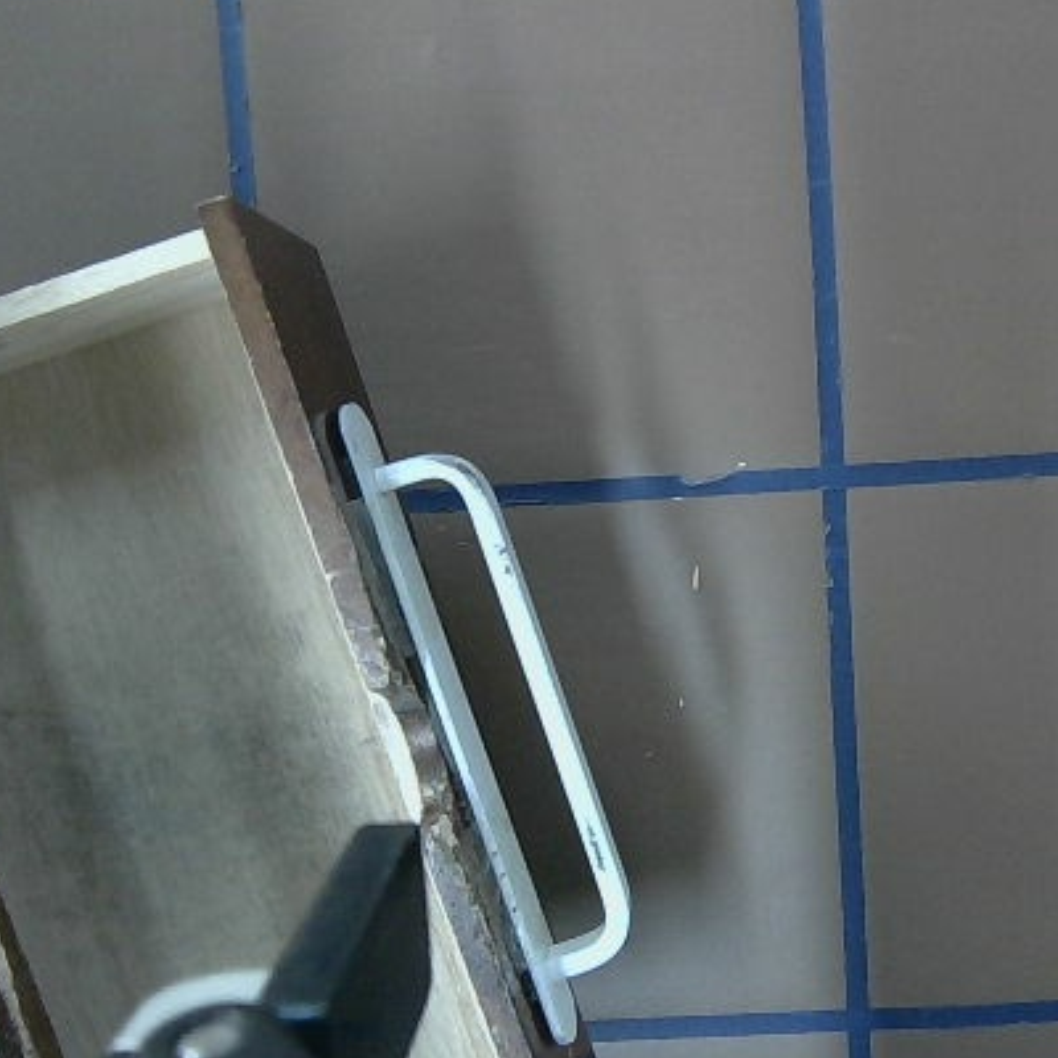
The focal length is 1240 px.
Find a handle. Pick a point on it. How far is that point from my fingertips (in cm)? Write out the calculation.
Where the fingertips would meet: pixel (794, 850), depth ≈ 15.9 cm
Handle: pixel (554, 964), depth ≈ 38.3 cm
Ahead = object depth - fingertip depth = 38.3 - 15.9 = 22.4 cm
Right of the fingertips ≈ -5.8 cm
Down from the fingertips ≈ 8.9 cm
Distance = √(ahead² + right² + down²) = √(22.4² + (-5.8)² + 8.9²) = 24.8 cm
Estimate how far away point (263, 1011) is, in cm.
10.8
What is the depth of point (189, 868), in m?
0.422
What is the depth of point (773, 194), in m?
0.497
